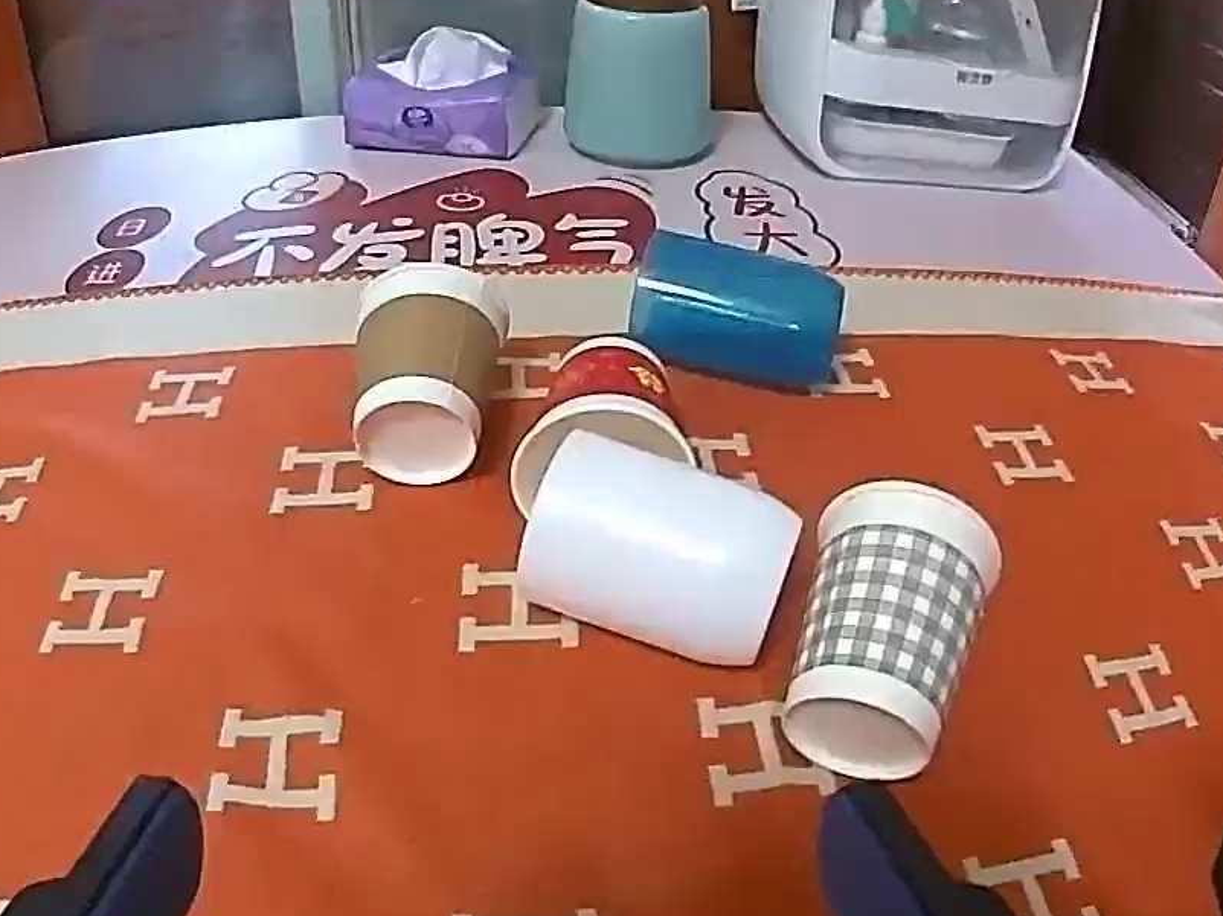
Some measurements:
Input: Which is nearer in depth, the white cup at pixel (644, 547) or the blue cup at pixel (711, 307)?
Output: The white cup is nearer.
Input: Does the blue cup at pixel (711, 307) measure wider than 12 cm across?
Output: No
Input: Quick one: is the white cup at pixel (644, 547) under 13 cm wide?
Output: Yes
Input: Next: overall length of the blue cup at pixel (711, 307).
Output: Estimated 10.4 cm.
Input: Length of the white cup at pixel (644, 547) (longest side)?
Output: About 9.4 cm, I think.
